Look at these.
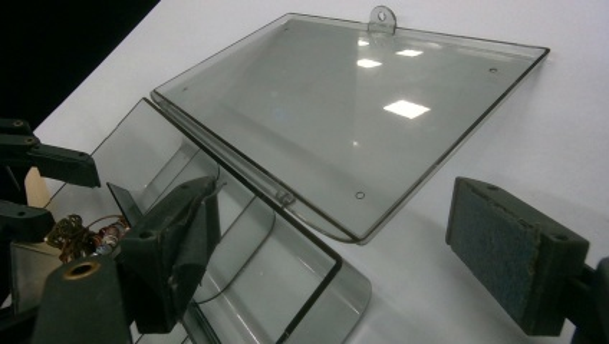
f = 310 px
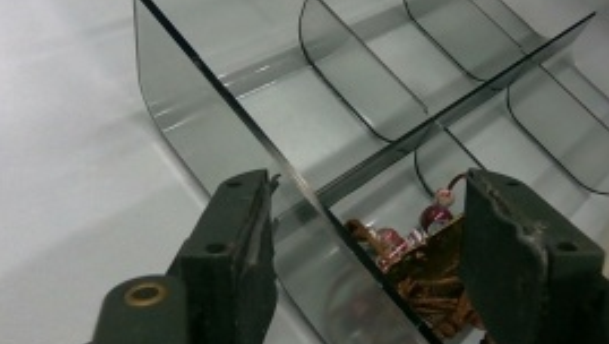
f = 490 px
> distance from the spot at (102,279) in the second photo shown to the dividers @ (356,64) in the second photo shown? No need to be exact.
98 mm
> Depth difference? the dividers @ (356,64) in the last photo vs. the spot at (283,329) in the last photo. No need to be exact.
31 mm
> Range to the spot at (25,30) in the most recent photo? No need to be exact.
156 mm
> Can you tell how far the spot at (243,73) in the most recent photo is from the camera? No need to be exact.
167 mm
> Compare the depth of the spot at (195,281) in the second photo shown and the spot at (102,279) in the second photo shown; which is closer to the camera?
the spot at (195,281) in the second photo shown
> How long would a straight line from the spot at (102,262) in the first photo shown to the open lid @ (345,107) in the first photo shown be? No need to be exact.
146 mm
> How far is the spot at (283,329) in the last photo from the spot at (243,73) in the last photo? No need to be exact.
85 mm
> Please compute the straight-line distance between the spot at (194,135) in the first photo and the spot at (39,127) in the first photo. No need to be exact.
379 mm
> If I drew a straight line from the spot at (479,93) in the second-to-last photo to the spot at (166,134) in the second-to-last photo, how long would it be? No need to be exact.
195 mm
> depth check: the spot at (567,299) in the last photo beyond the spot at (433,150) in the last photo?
nope
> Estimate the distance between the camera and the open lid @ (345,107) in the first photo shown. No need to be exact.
181 mm
